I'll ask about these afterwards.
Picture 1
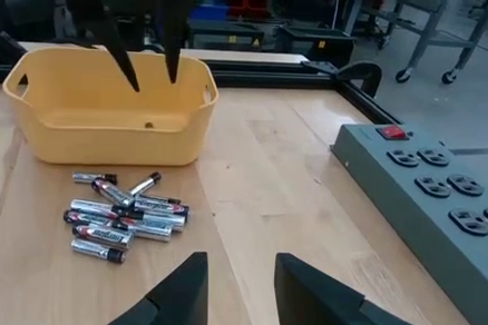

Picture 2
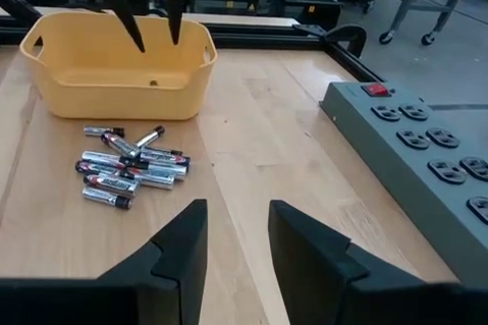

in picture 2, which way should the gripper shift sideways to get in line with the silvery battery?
left

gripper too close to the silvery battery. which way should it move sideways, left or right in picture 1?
right

